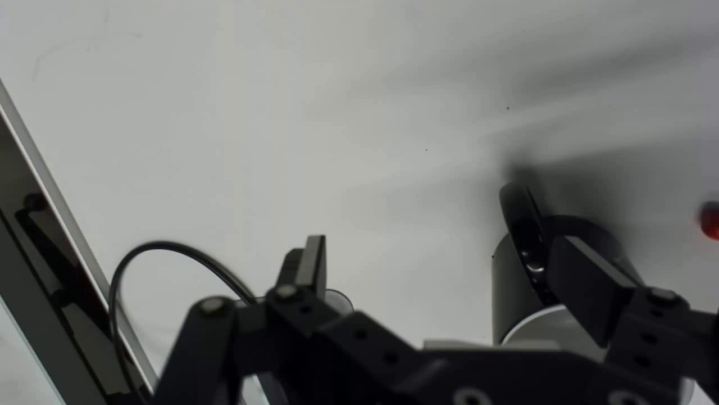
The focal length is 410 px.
What's farther from the viewpoint: the mug seen at (508, 293) or the spot at pixel (651, 320)? mug seen at (508, 293)
How far back from the lens is the spot at pixel (59, 319) in inches? Digits only. 18.6
Please report the distance between the lens and the spot at pixel (542, 377). In inches, please. Digits only. 3.5
What's the camera's distance to the spot at pixel (174, 259) in inches? Digits only. 15.2
how far is the spot at pixel (651, 320) from the mug seen at (508, 293) in real life
In inches, please. Digits only. 5.1
What is the depth value of the spot at pixel (171, 49) in inches? Digits only. 12.1
